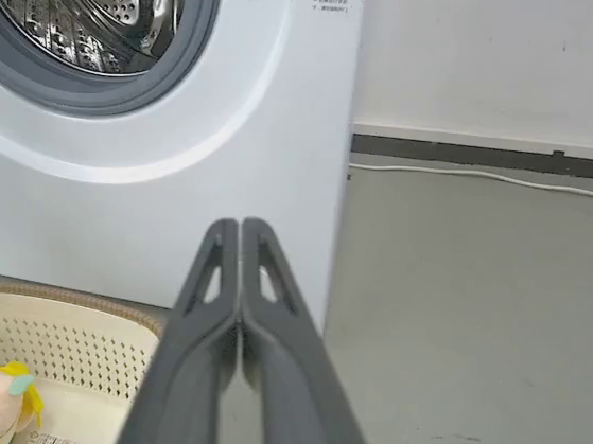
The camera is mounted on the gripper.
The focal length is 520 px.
Operator: For this image, is the camera closer to the spot at pixel x=382, y=162 or not, when compared with the spot at pixel x=332, y=227? True or false?
Robot: False
Operator: For this image, is the camera closer to the spot at pixel x=151, y=42 or not, when compared with the spot at pixel x=110, y=271? True or false?
Robot: False
Operator: For this image, is the camera closer to the spot at pixel x=373, y=290 or not, when compared with the spot at pixel x=299, y=232? True or false?
Robot: False
Operator: Please tell me the depth of the spot at pixel x=413, y=408 as seen from the camera. A rough figure will do.
Robot: 67 cm
